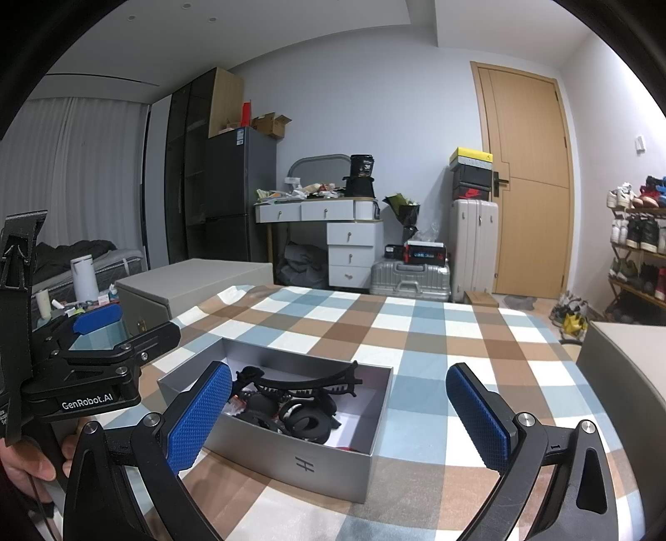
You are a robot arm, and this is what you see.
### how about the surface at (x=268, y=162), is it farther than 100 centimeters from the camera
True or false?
True

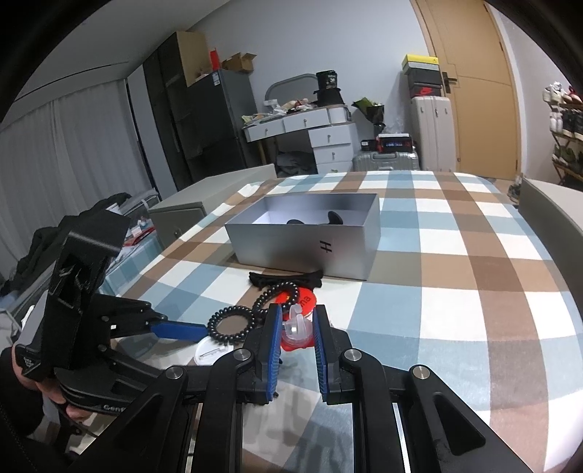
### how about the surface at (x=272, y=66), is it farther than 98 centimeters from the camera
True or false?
True

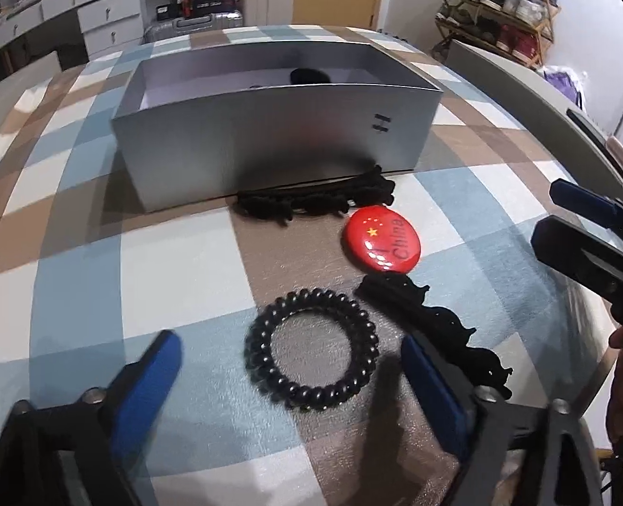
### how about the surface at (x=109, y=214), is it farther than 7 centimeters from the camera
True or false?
True

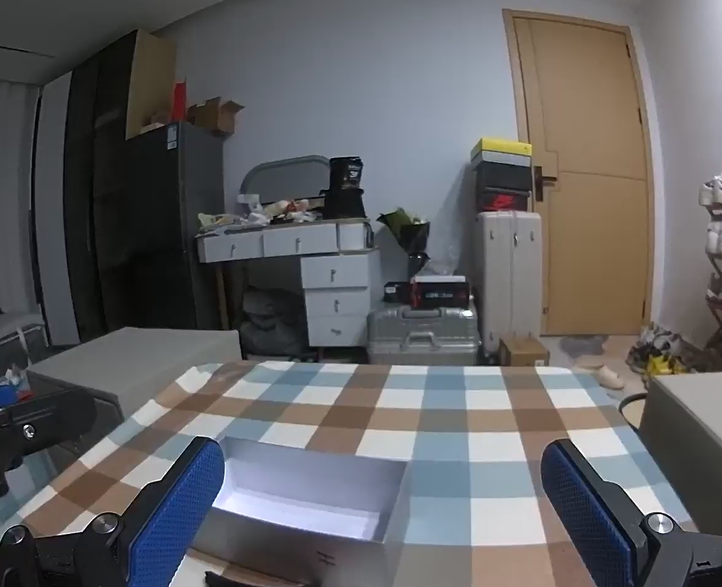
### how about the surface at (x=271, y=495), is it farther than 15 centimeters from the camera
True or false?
True

